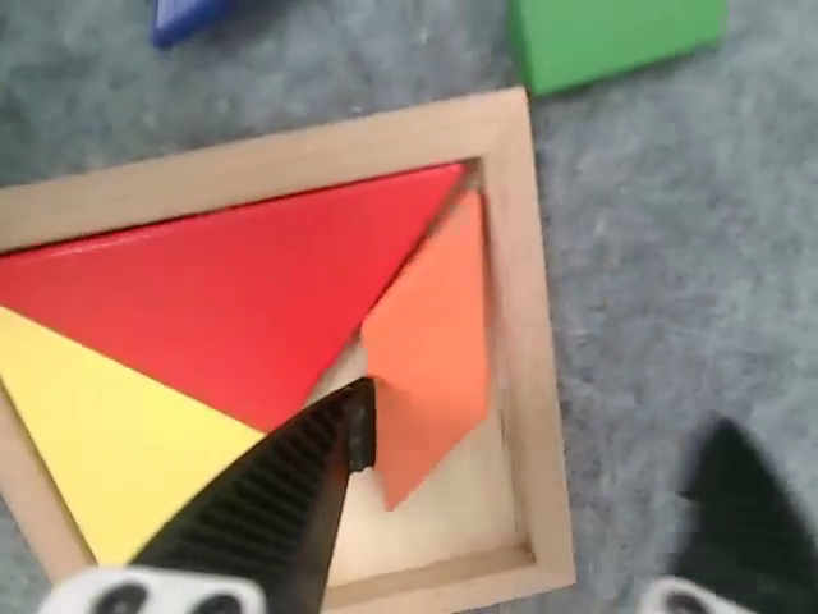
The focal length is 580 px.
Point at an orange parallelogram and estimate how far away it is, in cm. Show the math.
Pixel: (436, 358)
Edge pixels: (366, 352), (487, 348)
Size in the image = √((487 − 366)² + (352 − 348)²) = 121 px
Physical size ≈ 2.8 cm
Depth = focal length × physical size ÷ size in the image = 580 × 2.8 ÷ 121 = 13.4 cm
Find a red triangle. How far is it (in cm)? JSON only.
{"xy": [231, 280], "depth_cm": 12.2}
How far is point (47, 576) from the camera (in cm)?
14.7
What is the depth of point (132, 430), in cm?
13.4
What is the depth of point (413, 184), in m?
0.119
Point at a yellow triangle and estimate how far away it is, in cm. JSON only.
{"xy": [115, 436], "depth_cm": 13.4}
